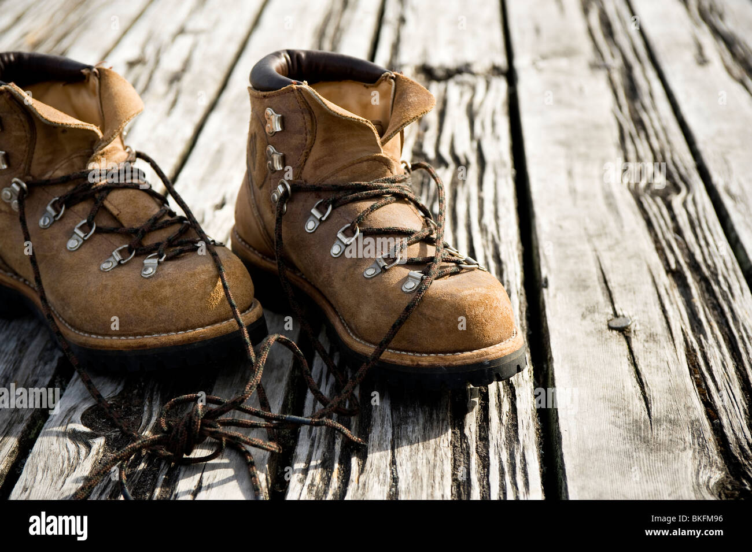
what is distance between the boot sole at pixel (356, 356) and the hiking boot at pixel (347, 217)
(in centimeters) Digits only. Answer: 11.5
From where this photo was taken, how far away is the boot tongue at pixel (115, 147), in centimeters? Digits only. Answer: 84.5
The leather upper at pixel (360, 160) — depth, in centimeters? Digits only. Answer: 79.8
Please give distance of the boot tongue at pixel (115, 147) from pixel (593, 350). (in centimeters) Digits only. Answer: 44.7
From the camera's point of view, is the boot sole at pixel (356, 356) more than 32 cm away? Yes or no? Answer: Yes
